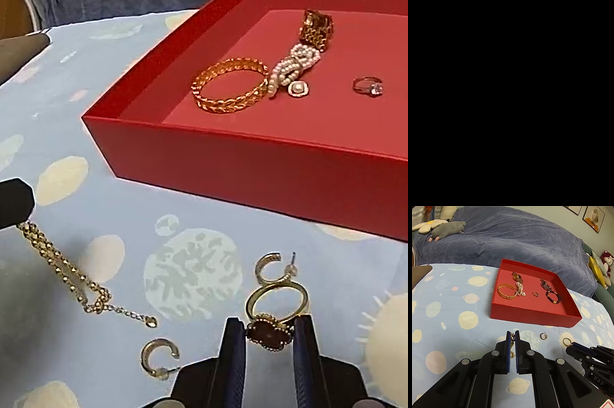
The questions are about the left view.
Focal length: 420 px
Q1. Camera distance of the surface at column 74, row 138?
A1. Approximately 12.6in

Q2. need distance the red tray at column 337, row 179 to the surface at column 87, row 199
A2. Approximately 6.3in

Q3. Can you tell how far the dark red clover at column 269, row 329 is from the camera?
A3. Approximately 4.9in

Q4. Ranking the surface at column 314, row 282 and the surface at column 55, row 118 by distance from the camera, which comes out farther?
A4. The surface at column 55, row 118

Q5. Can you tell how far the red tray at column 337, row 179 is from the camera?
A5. Approximately 6.6in

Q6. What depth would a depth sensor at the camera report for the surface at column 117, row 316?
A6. Approximately 7.8in

